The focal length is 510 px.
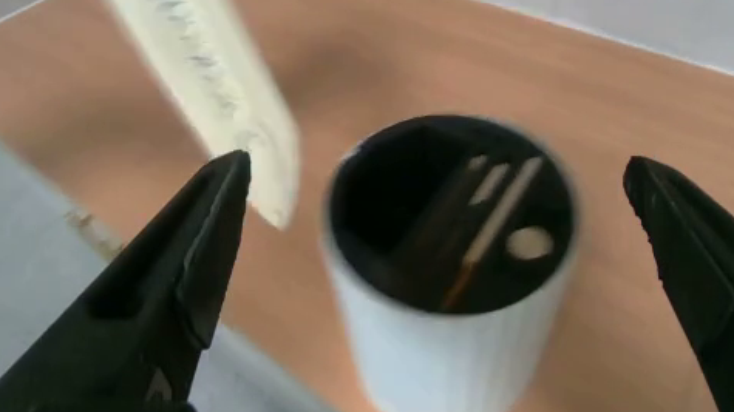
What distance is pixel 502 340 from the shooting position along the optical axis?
285mm

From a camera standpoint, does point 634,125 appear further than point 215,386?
No

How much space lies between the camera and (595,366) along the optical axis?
15.97 inches

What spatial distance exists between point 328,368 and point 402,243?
20.5cm

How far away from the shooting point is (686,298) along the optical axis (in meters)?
0.097

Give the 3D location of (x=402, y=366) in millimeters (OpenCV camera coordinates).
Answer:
(21, 95, 300)

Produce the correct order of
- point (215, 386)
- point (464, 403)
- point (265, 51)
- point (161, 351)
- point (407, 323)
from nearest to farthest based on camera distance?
point (161, 351) → point (407, 323) → point (464, 403) → point (265, 51) → point (215, 386)

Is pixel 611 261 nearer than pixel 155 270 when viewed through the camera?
No

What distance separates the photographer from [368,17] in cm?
79.9

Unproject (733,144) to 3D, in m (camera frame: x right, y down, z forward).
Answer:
(0.408, -0.068, 0.522)

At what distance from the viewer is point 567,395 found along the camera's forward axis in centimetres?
39.6

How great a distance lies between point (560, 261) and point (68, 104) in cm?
77.0

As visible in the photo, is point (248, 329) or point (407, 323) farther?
point (248, 329)

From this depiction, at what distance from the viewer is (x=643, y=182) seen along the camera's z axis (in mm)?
116

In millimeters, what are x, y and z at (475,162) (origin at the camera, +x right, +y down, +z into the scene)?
(67, -27, 307)

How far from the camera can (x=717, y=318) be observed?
86 millimetres

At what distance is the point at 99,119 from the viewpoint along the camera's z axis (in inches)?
28.94

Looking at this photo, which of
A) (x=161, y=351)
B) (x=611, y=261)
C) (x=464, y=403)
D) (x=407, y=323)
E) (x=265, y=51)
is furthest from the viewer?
(x=265, y=51)

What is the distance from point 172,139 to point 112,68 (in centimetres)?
24.5

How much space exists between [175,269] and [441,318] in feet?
0.566

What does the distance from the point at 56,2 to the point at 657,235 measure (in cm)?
113.9

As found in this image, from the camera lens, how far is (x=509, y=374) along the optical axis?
0.335 metres

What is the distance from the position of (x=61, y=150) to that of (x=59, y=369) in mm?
740
